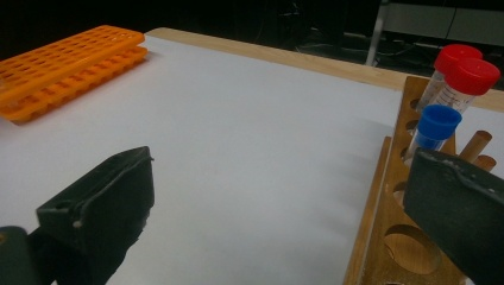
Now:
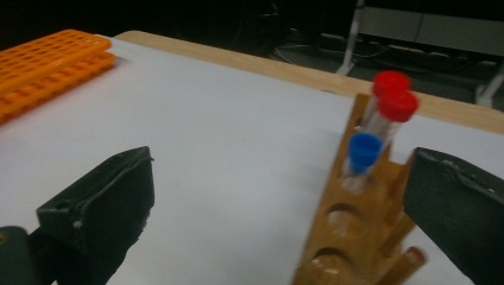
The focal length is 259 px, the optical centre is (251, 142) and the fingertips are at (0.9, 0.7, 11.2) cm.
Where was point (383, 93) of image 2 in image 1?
[450, 66]
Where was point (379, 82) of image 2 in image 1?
[446, 55]
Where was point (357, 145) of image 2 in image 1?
[430, 117]
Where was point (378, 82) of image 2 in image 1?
[445, 56]
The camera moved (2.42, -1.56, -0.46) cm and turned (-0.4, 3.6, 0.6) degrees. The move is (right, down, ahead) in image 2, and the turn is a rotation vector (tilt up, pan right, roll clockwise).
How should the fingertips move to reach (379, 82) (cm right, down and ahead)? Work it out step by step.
In image 1: (446, 55)
Lens distortion: small
With the camera's turn undone = (446, 55) rotated by (0.4, -3.6, -0.6) degrees = (421, 55)
Disparity in x = 421 - 379 = 42 px
Pixels from centre = 421 - 251 = 170 px
Depth = (focal length * move right - pixels from centre * move ahead) / disparity = (259 * 2.42 - 170 * (-0.46)) / 42 = (626.78 - (-78.2)) / 42 = 704.98 / 42 = 16.8 cm
Right of the camera = (x - centre x) * depth / focal length = (379 - 251) * 16.8 / 259 = 8.3 cm
Down from the camera = (y - centre y) * depth / focal length = (82 - 142) * 16.8 / 259 = -3.9 cm
From the fingertips = (right, down, depth) - fingertips = (8.3, -3.9, 16.8) - (0.9, 0.7, 11.2) = (7.4, -4.6, 5.6) cm
Would closing now pinch that exact spot? no
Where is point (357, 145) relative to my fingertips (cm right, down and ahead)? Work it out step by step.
In image 1: (430, 117)
Lens distortion: small
With the camera's turn undone = (430, 117) rotated by (0.4, -3.6, -0.6) degrees = (407, 114)
Disparity in x = 407 - 357 = 50 px
Pixels from centre = 407 - 251 = 156 px
Depth = (focal length * move right - pixels from centre * move ahead) / disparity = (259 * 2.42 - 156 * (-0.46)) / 50 = (626.78 - (-71.76)) / 50 = 698.54 / 50 = 14.0 cm
Right of the camera = (x - centre x) * depth / focal length = (357 - 251) * 14.0 / 259 = 5.7 cm
Down from the camera = (y - centre y) * depth / focal length = (145 - 142) * 14.0 / 259 = 0.2 cm
From the fingertips = (right, down, depth) - fingertips = (5.7, 0.2, 14.0) - (0.9, 0.7, 11.2) = (4.8, -0.5, 2.8) cm
Would closing now pinch that exact spot? no
